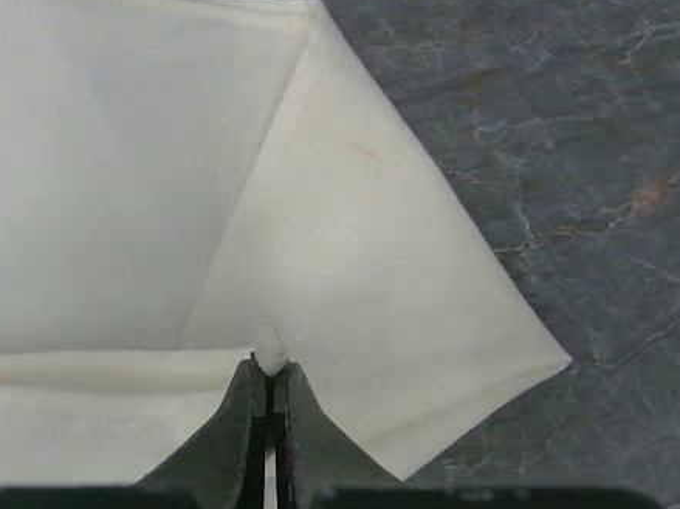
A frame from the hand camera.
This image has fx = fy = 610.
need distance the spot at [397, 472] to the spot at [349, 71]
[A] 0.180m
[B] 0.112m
[A]
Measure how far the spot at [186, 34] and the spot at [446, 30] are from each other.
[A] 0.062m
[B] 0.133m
[B]
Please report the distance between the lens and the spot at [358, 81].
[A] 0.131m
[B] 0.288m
[B]
